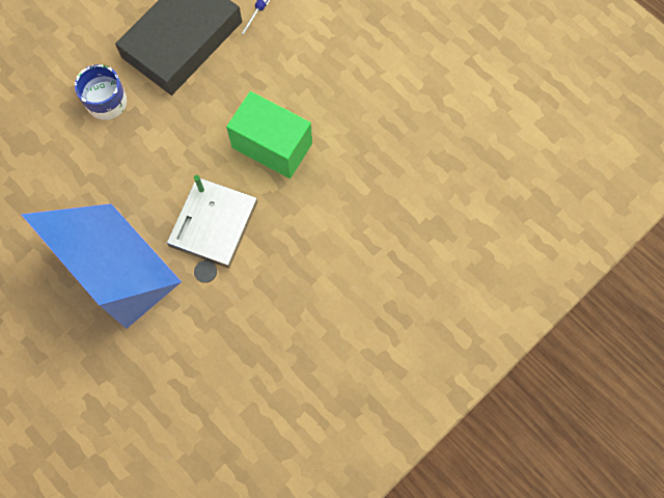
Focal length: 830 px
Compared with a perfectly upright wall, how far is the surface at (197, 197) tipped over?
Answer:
about 89 deg
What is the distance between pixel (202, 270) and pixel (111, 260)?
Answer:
about 0.10 m
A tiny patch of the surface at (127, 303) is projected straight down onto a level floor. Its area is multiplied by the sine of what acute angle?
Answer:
about 0 deg
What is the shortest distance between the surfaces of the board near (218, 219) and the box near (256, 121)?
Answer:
about 0.04 m
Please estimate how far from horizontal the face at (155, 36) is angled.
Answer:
about 0 deg
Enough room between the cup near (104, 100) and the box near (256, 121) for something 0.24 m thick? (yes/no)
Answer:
no
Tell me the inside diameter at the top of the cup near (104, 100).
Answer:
about 0.04 m
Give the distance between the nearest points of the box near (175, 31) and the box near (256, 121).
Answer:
about 0.08 m
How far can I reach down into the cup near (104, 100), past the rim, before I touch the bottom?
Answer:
about 0.03 m
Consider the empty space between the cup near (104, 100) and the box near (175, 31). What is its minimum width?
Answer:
about 0.03 m
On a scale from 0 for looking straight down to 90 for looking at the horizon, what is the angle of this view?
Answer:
about 17 deg
